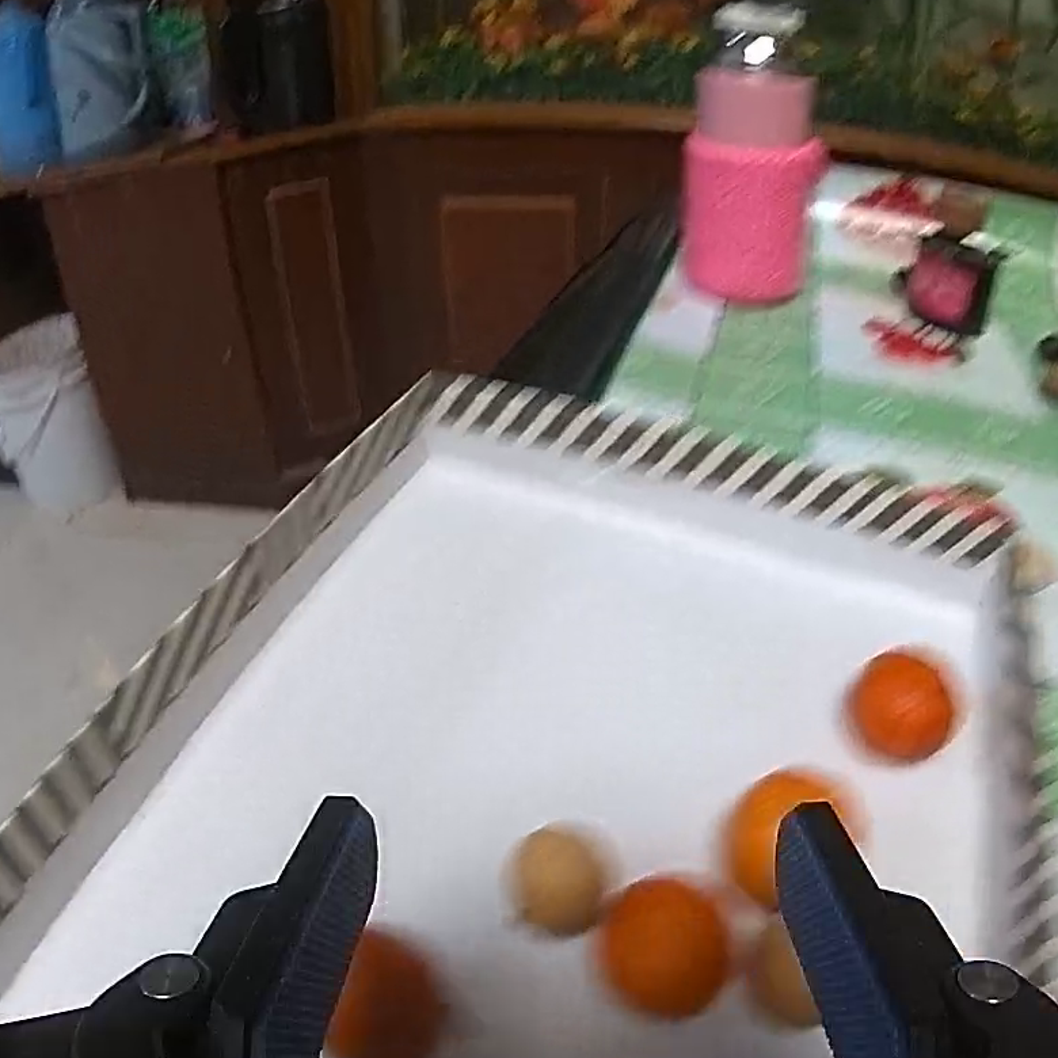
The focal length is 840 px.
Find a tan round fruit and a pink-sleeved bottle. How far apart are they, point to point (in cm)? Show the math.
Tan round fruit: pixel (556, 868), depth ≈ 17.6 cm
Pink-sleeved bottle: pixel (753, 158), depth ≈ 41.8 cm
Gap across the image ≈ 33.5 cm
Depth gap = 41.8 − 17.6 = 24.2 cm
Distance = √(gap across the image² + depth gap²) = √(33.5² + 24.2²) = 41.3 cm
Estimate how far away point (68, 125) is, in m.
1.055
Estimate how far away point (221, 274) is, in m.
1.236
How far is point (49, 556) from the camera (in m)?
1.502
